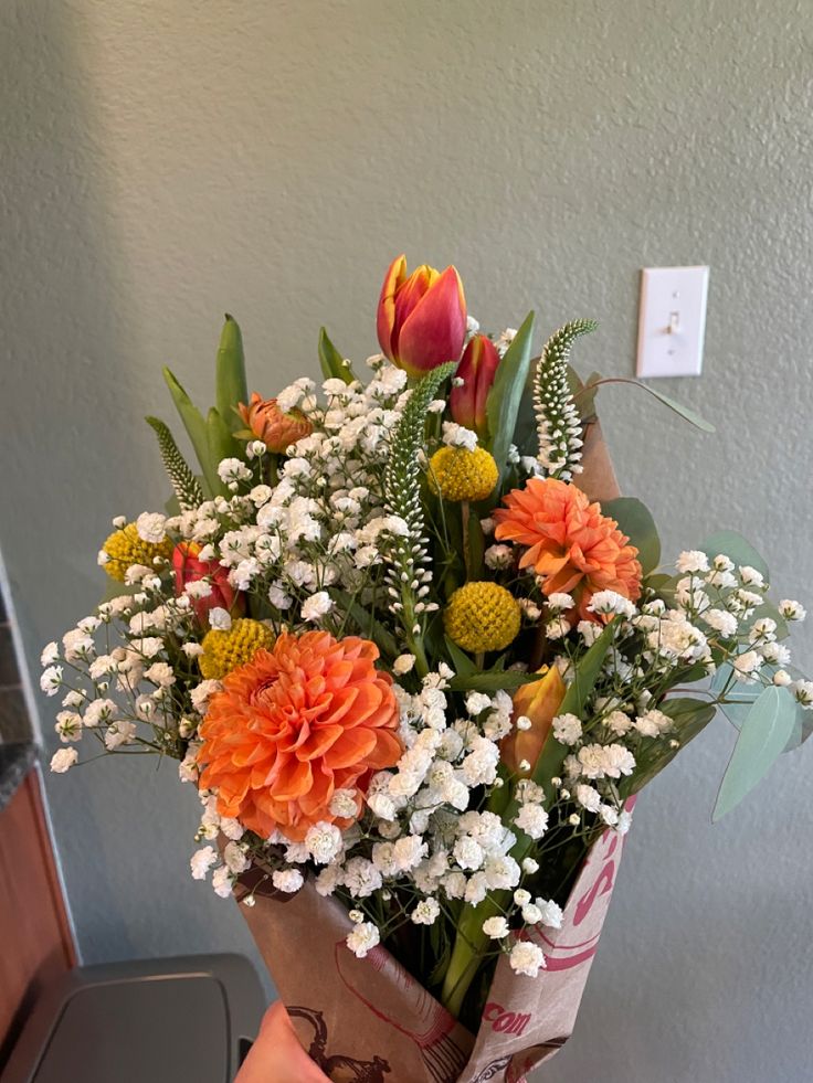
- the depth at the long green leaf at <508, 392>?
1) 102 centimeters 2) 64 centimeters
- 2
- Determine the distance from the point at <52, 324> to the long green leaf at <508, 392>.
1) 55 centimeters 2) 111 centimeters 3) 228 centimeters 4) 27 centimeters
- 1
- What distance is there between the white switch plate at <672, 321> and the orange dahlia at <298, 733>?
1) 93 centimeters 2) 64 centimeters
- 2
- Say which is more distant from the camera: the orange dahlia at <298, 733> or the white switch plate.
1) the white switch plate 2) the orange dahlia
- 1
- Along the viewing direction, how far away is the point at <418, 736>?
1) 91 centimeters 2) 55 centimeters
- 2
- Say how far the point at <37, 27> is from the point at <550, 871>.
1) 85 centimeters 2) 43 centimeters
- 1
- For this image, determine the depth of the point at <550, 871>.
1) 64 centimeters 2) 35 centimeters 3) 119 centimeters
- 1
- Along the viewing direction, how far away is the point at <52, 324>?
1) 98 centimeters 2) 288 centimeters 3) 168 centimeters
- 1
